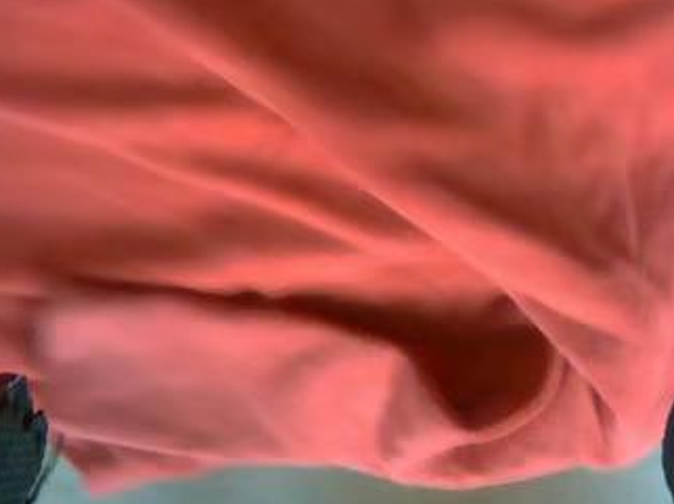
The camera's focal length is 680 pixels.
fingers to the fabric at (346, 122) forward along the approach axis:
75 millimetres
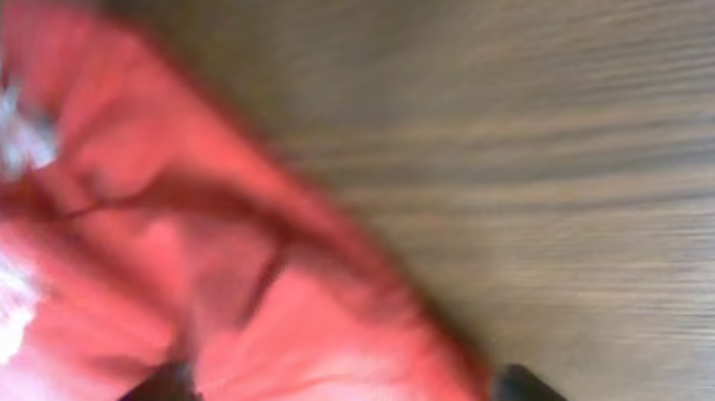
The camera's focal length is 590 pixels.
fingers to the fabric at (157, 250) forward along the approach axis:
99 millimetres
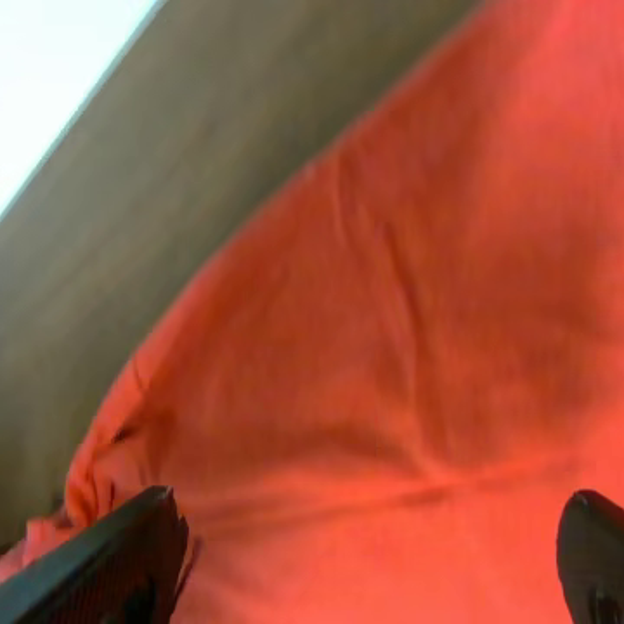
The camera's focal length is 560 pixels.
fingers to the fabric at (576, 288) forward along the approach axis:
91 millimetres
